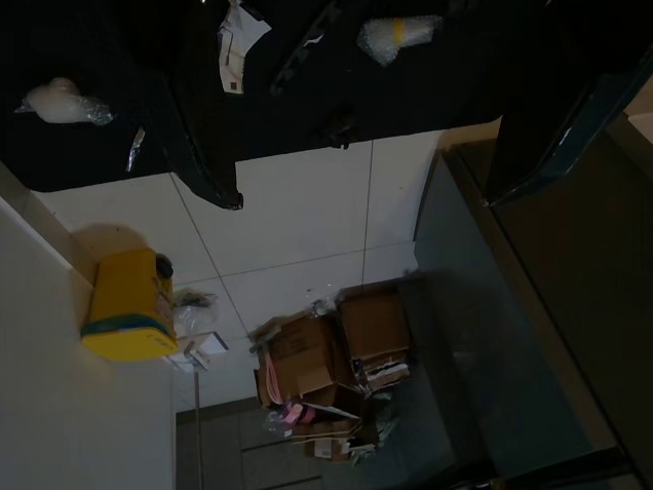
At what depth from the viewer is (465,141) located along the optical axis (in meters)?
1.142

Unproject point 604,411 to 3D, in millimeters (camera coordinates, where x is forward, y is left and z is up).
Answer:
(720, -495, -297)

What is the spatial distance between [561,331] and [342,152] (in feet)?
2.159

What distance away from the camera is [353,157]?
1107mm

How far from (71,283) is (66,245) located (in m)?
0.104

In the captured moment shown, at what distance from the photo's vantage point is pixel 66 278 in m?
1.076

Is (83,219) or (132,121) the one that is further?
(83,219)

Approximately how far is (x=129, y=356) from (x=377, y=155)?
0.916 m

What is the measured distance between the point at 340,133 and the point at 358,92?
98 millimetres

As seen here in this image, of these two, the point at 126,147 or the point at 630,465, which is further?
the point at 126,147

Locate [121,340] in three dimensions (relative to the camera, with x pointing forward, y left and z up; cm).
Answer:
(109.9, 55.6, -25.8)

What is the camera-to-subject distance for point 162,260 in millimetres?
1280

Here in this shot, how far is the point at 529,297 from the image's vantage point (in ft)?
2.802

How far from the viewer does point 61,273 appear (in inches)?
41.69

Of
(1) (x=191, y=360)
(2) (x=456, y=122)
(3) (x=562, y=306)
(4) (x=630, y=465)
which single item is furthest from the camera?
(1) (x=191, y=360)

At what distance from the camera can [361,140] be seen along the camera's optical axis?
41.56 inches

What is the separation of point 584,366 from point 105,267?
1240mm

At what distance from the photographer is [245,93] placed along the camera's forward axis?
88.6 centimetres

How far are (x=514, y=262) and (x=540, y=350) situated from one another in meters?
0.199

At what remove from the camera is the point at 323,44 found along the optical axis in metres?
0.831

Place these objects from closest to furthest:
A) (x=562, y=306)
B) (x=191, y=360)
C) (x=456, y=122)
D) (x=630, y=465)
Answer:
(x=630, y=465) < (x=562, y=306) < (x=456, y=122) < (x=191, y=360)

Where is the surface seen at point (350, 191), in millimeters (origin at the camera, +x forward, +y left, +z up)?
(1217, -71, 160)
